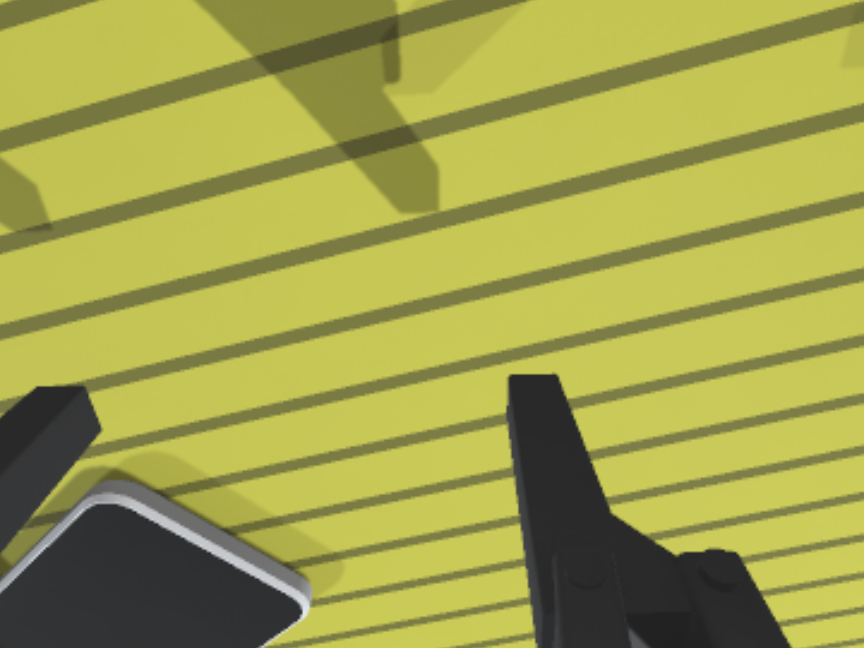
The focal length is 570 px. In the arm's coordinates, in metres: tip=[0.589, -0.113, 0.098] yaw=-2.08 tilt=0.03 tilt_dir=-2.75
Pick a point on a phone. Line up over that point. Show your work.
Phone: pixel (97, 634)
Where the gripper would land: (334, 302)
Error right in the image ≈ -0.091 m
Error up in the image ≈ -0.115 m
Image right, in the arm's axes = (cos(yaw), sin(yaw)) = (cos(-2.08), sin(-2.08)) = (-0.487, -0.873)
Image up, in the arm's axes = (-sin(yaw), cos(yaw)) = (0.873, -0.487)
Move = error right · image right + error up · image up = -0.091 · (-0.487, -0.873) + (-0.115) · (0.873, -0.487) = (-0.056, 0.135) m
New position = tip + move = (0.589, -0.113) + (-0.056, 0.135) = (0.533, 0.022) m
Distance to move = √((-0.056)² + 0.135²) = 0.146 m
Lined up before the move (within 0.02 m)? 0.146 ≥ 0.02, so no
